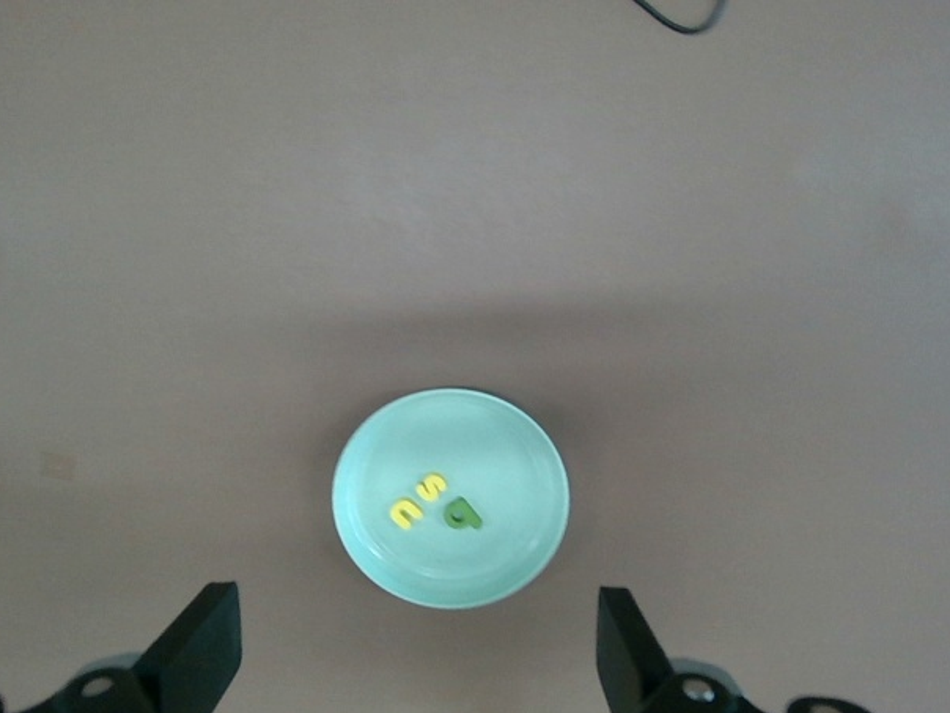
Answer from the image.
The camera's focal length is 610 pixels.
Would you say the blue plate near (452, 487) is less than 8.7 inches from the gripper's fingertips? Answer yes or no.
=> no
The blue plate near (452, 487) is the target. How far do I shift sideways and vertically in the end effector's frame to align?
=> right 0.1 inches / down 3.0 inches
